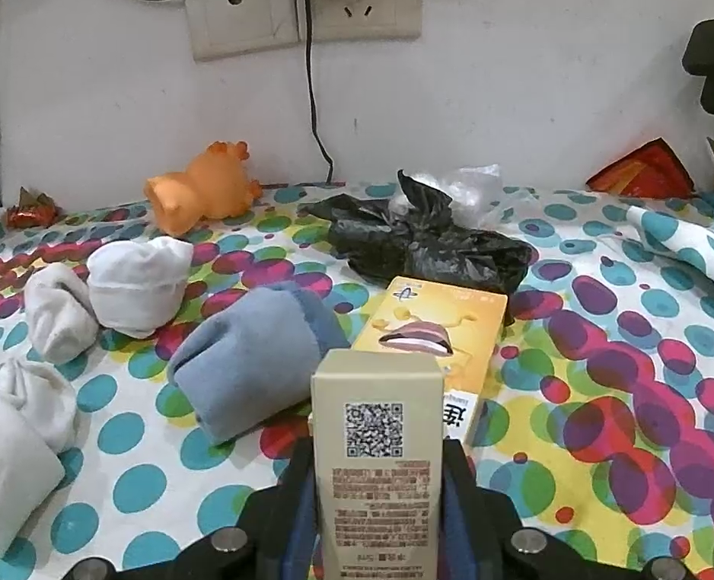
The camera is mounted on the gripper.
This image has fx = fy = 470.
Measured from the camera, the closer of the QR code located at (x=374, y=429) and the yellow box located at (x=431, y=325) is the QR code.
The camera sees the point at (x=598, y=530) at a depth of 0.127m.
The grey-blue rolled sock located at (x=253, y=367) sits 0.161m from the camera.
Seen from the camera, the polka-dot tablecloth located at (x=652, y=447) lies at a depth of 0.149m.
The point at (x=498, y=267) lies at roughly 0.204m from the camera.
The point at (x=279, y=418) and the point at (x=643, y=527) differ in depth, and the closer of them is the point at (x=643, y=527).
The point at (x=282, y=562) appears at a camera distance of 0.067m.
The point at (x=96, y=119) sits 0.352m from the camera.
